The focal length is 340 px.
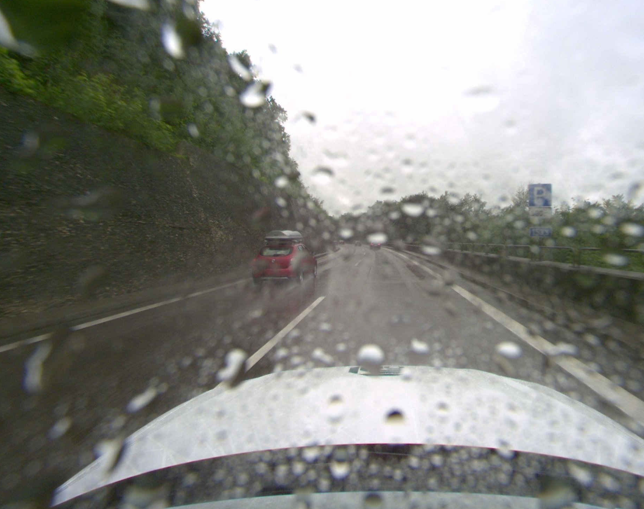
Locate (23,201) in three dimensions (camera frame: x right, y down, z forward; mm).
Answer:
(-6404, -1184, 8504)

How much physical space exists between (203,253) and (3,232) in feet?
24.0

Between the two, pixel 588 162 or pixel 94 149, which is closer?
pixel 588 162

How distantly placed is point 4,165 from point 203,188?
899cm

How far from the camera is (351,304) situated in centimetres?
822

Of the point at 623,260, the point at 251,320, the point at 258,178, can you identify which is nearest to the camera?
the point at 251,320

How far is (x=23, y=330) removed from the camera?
276 inches

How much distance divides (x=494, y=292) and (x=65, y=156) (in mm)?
11916

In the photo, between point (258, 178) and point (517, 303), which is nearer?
point (517, 303)

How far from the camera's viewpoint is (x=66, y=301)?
879 centimetres

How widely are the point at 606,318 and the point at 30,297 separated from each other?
1094cm

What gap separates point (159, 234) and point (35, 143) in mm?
4203

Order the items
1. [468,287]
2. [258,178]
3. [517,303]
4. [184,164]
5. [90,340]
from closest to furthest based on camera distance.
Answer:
[90,340]
[517,303]
[468,287]
[184,164]
[258,178]

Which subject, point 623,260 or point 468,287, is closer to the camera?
point 468,287

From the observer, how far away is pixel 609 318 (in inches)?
191

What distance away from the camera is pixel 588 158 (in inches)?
289

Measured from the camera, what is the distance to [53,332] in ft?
22.7

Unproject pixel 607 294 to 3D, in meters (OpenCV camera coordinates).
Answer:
(4.86, 0.68, 5.13)

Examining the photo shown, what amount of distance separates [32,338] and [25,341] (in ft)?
0.64

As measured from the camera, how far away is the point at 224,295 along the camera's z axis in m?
10.3

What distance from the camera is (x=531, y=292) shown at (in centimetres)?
745

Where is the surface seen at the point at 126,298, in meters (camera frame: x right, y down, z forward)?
(-4.99, 1.11, 9.92)

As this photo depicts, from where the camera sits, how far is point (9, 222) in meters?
8.14
